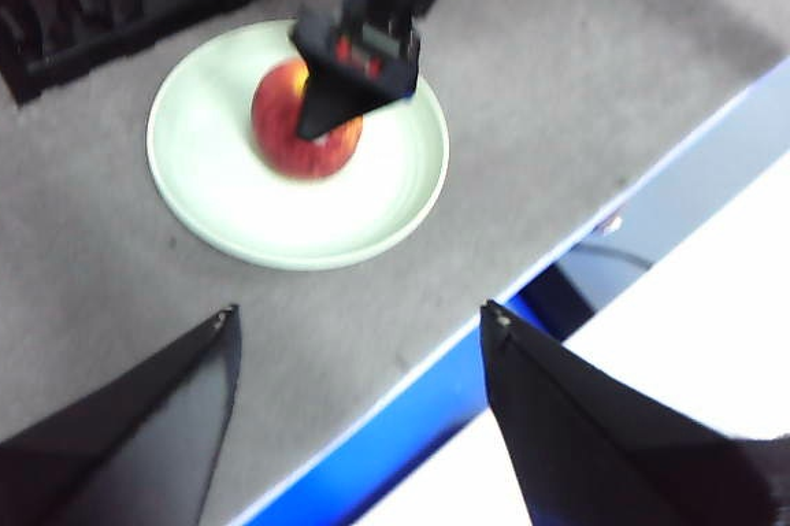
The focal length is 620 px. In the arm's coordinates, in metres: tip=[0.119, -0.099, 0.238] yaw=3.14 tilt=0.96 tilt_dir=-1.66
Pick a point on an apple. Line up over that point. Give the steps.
Apple: at (295, 156)
Where the gripper would land: (308, 501)
Gap right in the image ~ -0.018 m
Gap up in the image ~ 0.188 m
Image right, in the arm's axes = (cos(yaw), sin(yaw)) = (cos(3.14), sin(3.14)) = (-1.000, 0.002)
Image up, in the arm's axes = (-sin(yaw), cos(yaw)) = (-0.002, -1.000)
Move = gap right * image right + gap up * image up = -0.018 * (-1.000, 0.002) + 0.188 * (-0.002, -1.000) = (0.018, -0.188) m
New position = tip + move = (0.119, -0.099) + (0.018, -0.188) = (0.137, -0.287) m
Length of the move = sqrt(0.018**2 + (-0.188)**2) = 0.189 m
Lined up before the move (within 0.02 m)? 0.189 >= 0.02, so no
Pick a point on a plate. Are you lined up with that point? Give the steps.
Plate: at (267, 218)
Where the gripper would land: (308, 501)
Gap right in the image ~ -0.034 m
Gap up in the image ~ 0.163 m
Image right, in the arm's axes = (cos(yaw), sin(yaw)) = (cos(3.14), sin(3.14)) = (-1.000, 0.002)
Image up, in the arm's axes = (-sin(yaw), cos(yaw)) = (-0.002, -1.000)
Move = gap right * image right + gap up * image up = -0.034 * (-1.000, 0.002) + 0.163 * (-0.002, -1.000) = (0.034, -0.163) m
New position = tip + move = (0.119, -0.099) + (0.034, -0.163) = (0.153, -0.262) m
Length of the move = sqrt(0.034**2 + (-0.163)**2) = 0.167 m
Lined up (within 0.02 m)? 0.167 >= 0.02, so no
